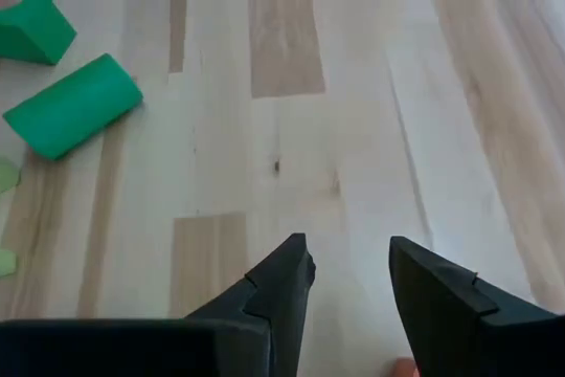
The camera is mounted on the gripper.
<question>Would a leftward move of the gripper carry it away from the green block seen at (25,25)?</question>
<answer>Nope</answer>
<question>Down or up in the picture: which way must the green block seen at (25,25) go to end up at the green cylinder seen at (72,105)?</question>
<answer>Down</answer>
<question>Which sideways direction, as seen in the image, moves the gripper toward the green cylinder seen at (72,105)?</question>
<answer>Left</answer>
<question>Does the gripper overshoot the green block seen at (25,25) with its fingertips when it advances 16 cm in its pointing direction?</question>
<answer>Yep</answer>
